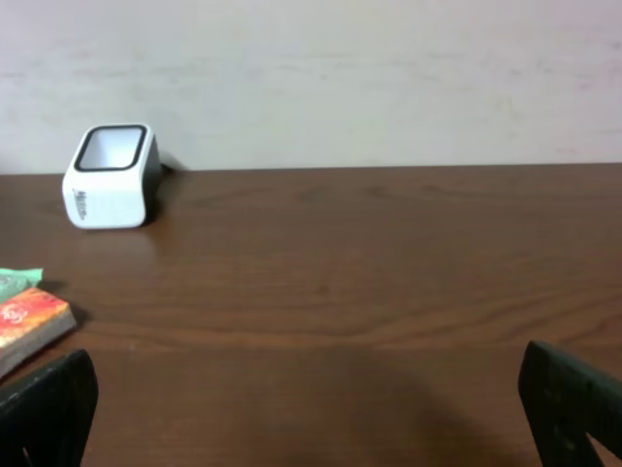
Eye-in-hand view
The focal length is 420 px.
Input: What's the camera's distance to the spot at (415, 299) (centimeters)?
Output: 36.3
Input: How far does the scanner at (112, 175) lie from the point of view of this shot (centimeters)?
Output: 44.4
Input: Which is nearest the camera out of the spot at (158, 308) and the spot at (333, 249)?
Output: spot at (158, 308)
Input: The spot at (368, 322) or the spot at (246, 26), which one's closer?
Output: spot at (368, 322)
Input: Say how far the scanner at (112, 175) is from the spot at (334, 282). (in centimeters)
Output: 26.5
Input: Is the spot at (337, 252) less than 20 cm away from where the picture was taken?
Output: no
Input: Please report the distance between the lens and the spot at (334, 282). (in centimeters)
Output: 38.4
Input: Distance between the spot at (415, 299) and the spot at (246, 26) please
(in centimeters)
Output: 38.0
